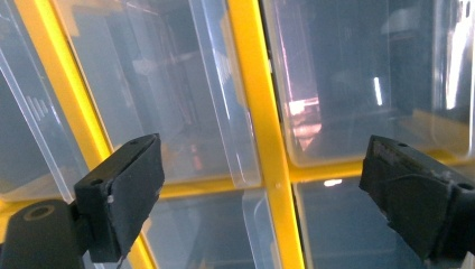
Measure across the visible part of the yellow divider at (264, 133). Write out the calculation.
Real size: about 1.1 cm
Endpoints: (255, 135), (280, 131)
Size in the image = sqrt((280 - 255)^2 + (135 - 131)^2) = 25 px
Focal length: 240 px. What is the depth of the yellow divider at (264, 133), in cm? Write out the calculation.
Distance = focal length * real size / size in the image = 240 * 1.1 / 25 = 10.6 cm
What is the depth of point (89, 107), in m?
0.127
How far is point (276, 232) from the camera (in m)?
0.129
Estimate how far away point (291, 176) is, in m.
0.123
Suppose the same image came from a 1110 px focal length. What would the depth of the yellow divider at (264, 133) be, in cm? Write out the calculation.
Distance = focal length * real size / size in the image = 1110 * 1.1 / 25 = 48.8 cm
